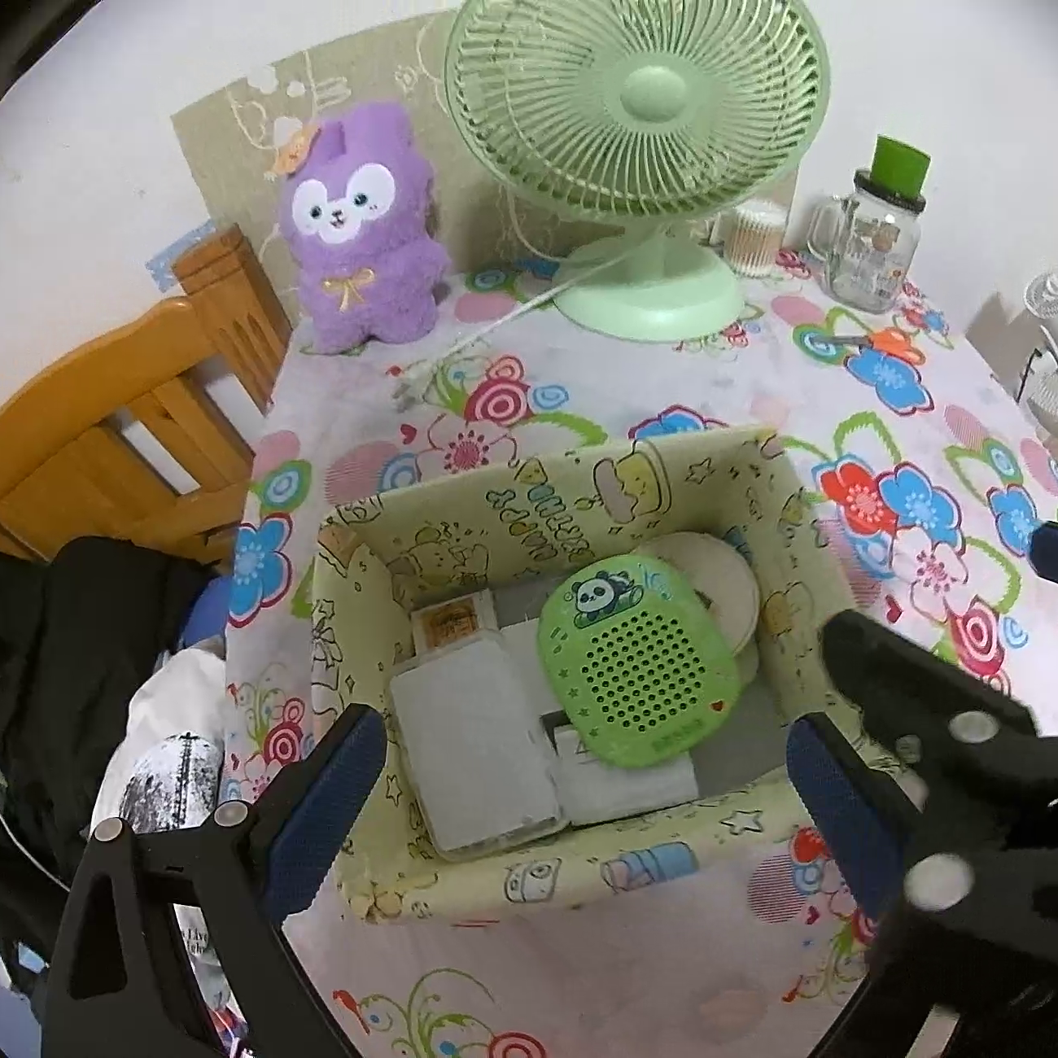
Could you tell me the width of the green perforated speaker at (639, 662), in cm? 7.2
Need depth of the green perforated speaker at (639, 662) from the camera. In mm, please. 206
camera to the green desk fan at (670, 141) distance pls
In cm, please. 19.3
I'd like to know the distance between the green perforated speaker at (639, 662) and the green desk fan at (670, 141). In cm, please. 27.1
